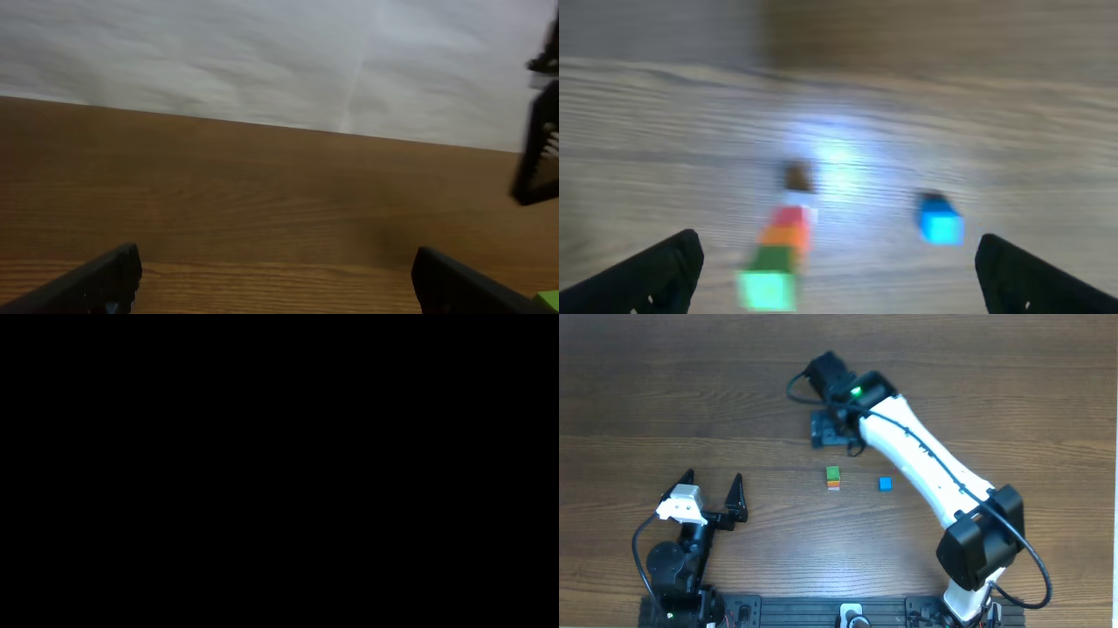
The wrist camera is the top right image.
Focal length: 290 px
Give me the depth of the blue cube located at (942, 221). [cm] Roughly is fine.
About 23 centimeters

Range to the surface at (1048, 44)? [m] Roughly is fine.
About 0.21 meters

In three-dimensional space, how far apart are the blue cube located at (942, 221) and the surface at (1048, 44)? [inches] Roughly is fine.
About 6 inches

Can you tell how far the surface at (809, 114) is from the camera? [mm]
About 233 millimeters

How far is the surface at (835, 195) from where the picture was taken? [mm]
About 251 millimeters

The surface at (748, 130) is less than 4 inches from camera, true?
No

